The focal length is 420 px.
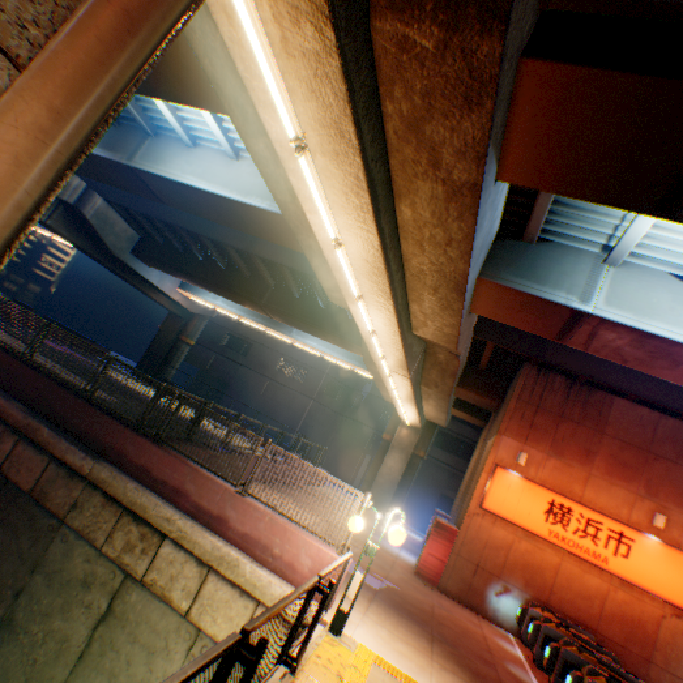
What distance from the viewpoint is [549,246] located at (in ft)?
31.8

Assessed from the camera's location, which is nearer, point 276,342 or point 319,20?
point 319,20

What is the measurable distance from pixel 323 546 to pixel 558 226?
8.49m

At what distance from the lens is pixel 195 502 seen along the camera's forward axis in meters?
9.09

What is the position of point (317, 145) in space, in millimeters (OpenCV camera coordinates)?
(-315, -2647, 5585)

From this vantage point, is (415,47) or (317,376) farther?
(317,376)

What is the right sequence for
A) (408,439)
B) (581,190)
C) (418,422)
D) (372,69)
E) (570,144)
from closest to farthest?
(372,69) < (570,144) < (581,190) < (418,422) < (408,439)

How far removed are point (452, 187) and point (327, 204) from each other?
2.02 meters

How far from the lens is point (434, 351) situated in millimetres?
16653

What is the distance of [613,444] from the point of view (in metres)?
14.9

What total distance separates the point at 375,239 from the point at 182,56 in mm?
4876

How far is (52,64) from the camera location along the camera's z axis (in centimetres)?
109

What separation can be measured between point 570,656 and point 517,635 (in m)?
4.47

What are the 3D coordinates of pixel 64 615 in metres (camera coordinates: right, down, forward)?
(-5.71, 5.65, 8.71)

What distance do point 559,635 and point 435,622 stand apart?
3720 mm

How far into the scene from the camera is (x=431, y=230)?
7342mm

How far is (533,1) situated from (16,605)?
1366 cm

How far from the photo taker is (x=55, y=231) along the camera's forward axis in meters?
24.5

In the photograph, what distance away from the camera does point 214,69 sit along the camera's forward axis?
6.10m

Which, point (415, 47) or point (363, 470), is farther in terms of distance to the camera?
point (363, 470)

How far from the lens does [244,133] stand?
727cm

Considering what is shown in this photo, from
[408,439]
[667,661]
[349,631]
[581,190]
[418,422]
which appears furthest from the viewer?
[408,439]

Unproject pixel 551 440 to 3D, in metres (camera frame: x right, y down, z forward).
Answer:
(7.65, 3.60, 15.30)
